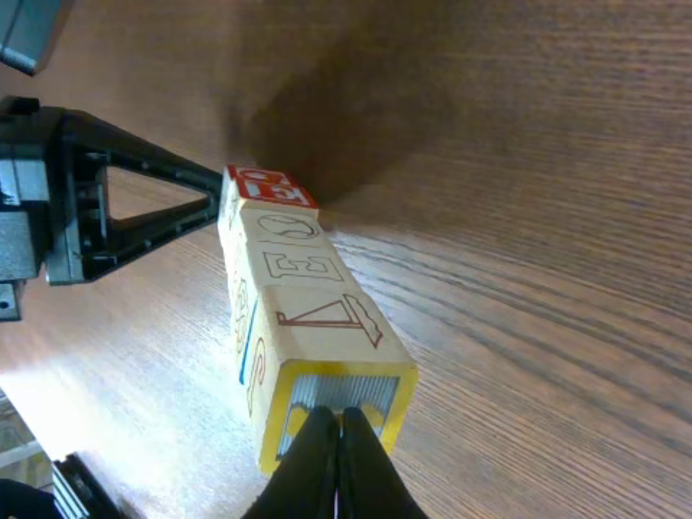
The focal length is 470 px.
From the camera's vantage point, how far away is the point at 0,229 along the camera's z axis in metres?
0.153

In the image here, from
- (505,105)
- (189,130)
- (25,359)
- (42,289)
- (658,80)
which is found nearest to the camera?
(658,80)

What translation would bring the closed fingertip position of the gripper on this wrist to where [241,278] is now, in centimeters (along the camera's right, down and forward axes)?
(-2.8, -2.9, 4.3)

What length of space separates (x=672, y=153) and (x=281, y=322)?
0.115m

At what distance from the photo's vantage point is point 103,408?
42.6 centimetres

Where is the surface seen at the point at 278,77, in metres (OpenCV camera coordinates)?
(-0.032, -0.086, 0.219)

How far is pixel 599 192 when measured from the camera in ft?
0.466

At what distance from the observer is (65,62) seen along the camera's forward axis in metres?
0.365

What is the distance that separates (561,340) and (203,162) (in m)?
0.206

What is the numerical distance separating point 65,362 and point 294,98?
41.4 cm

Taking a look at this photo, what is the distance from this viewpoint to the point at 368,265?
20.2cm

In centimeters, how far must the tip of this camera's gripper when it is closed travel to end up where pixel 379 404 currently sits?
1.2

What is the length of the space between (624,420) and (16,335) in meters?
0.666

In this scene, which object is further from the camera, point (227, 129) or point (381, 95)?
point (227, 129)

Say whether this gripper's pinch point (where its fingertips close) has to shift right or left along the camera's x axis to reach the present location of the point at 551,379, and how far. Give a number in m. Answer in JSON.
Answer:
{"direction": "right", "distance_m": 0.072}

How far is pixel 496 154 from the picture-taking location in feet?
0.524

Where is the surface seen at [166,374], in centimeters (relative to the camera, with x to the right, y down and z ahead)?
(-13.0, 8.3, 33.4)

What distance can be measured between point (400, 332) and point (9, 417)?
251.4cm

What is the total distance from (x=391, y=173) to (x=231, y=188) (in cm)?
6.6

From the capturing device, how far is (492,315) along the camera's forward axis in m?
0.170

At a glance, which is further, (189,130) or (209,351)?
(209,351)

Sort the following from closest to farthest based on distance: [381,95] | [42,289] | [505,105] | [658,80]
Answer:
[658,80] → [505,105] → [381,95] → [42,289]

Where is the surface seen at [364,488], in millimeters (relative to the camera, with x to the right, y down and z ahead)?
(2, 30, 62)

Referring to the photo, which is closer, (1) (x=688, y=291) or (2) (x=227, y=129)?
(1) (x=688, y=291)

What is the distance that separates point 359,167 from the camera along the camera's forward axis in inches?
7.76

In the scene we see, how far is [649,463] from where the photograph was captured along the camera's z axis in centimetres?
14.5

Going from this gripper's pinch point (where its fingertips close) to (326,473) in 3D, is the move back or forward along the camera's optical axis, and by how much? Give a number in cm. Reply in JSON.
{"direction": "back", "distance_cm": 2.7}
